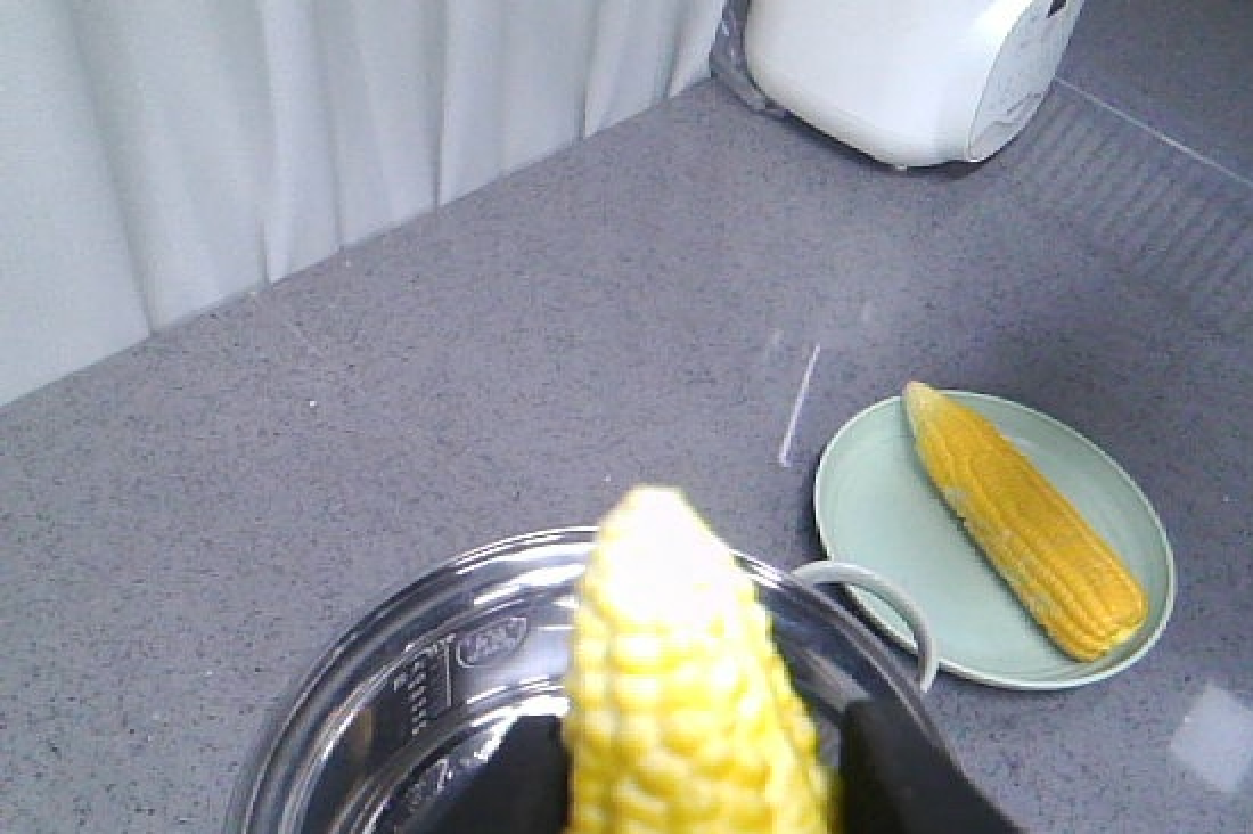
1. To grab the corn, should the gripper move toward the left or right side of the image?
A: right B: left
A
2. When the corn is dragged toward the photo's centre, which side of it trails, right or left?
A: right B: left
A
